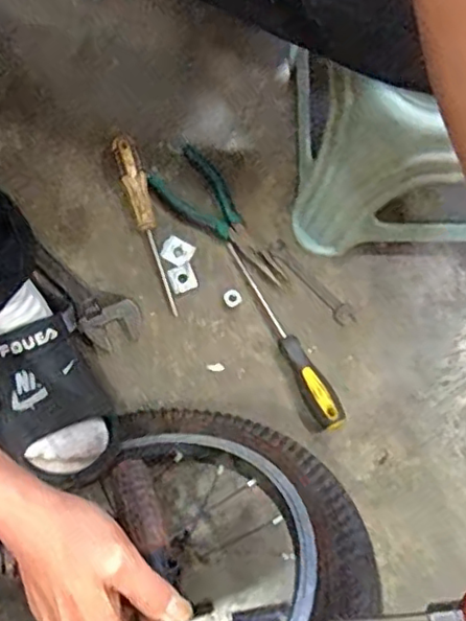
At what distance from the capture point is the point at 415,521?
2.221ft

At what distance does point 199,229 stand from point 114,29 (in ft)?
0.941

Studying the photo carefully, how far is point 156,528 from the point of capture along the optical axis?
18.48 inches

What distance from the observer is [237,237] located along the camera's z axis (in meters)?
0.714

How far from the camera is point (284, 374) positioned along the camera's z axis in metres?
0.699

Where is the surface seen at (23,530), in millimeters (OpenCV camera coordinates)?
(-131, 138, 404)

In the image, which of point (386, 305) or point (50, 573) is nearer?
point (50, 573)

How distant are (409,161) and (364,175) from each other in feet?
0.129

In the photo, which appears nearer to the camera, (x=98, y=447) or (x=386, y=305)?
(x=98, y=447)

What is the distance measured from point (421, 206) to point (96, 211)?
373mm

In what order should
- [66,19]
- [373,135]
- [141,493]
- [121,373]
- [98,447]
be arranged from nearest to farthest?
[141,493] → [373,135] → [98,447] → [121,373] → [66,19]

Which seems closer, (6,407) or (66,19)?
(6,407)

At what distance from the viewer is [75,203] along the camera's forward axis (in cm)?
72.9

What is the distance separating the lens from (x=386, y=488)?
2.238 feet

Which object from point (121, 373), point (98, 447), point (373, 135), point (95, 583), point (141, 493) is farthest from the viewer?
point (121, 373)

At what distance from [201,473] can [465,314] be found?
0.331 meters

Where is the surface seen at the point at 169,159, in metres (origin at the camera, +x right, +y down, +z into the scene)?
(-0.073, -0.174, 0.741)

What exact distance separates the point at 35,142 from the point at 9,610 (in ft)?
1.663

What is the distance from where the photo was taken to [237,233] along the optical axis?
2.345ft

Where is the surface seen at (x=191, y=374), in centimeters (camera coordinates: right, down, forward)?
(-4.5, 6.8, 69.4)

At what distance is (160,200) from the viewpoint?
726 mm

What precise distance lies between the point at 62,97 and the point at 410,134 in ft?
1.510

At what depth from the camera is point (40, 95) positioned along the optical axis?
2.616 feet
